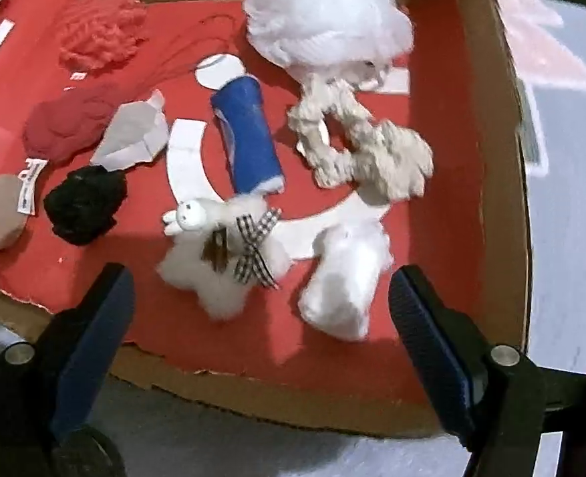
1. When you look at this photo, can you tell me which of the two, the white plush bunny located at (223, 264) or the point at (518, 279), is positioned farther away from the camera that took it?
white plush bunny located at (223, 264)
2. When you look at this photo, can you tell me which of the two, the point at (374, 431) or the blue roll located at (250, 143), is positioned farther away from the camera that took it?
blue roll located at (250, 143)
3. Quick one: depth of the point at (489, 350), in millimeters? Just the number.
82
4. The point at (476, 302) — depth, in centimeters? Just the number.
15.5
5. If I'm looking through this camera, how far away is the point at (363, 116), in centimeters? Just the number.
19.6
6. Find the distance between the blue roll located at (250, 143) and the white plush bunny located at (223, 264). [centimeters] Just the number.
6.4
